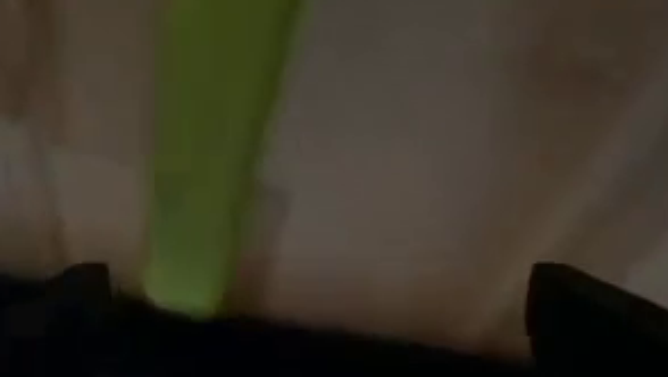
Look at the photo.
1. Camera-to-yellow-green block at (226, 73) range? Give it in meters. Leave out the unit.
0.084
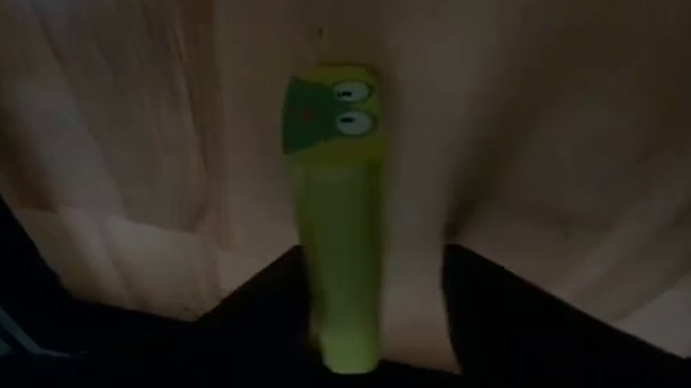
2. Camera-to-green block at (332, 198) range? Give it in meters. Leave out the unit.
0.066
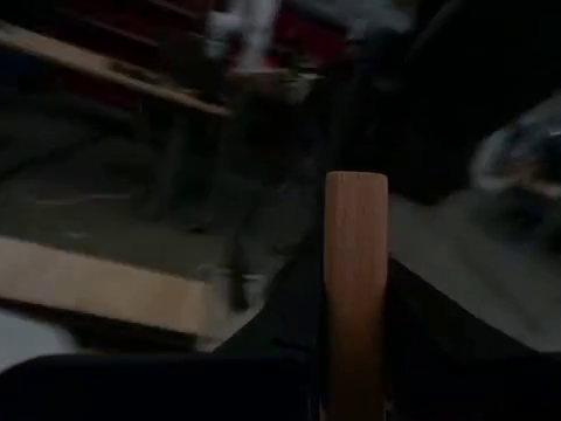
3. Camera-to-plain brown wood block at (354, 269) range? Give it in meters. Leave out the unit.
0.084
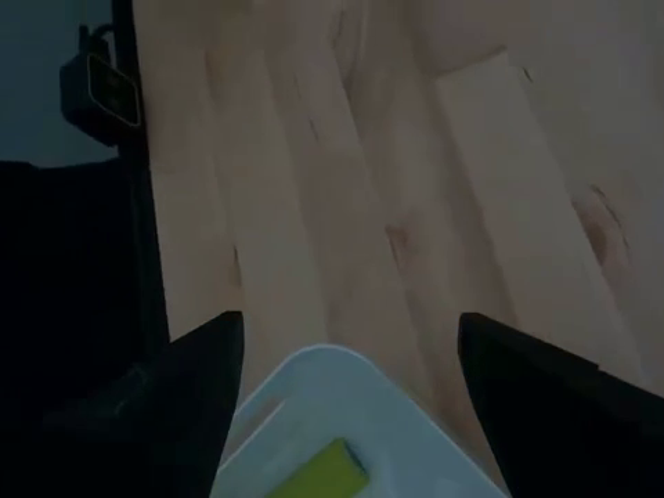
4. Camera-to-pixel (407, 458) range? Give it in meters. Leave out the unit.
0.223
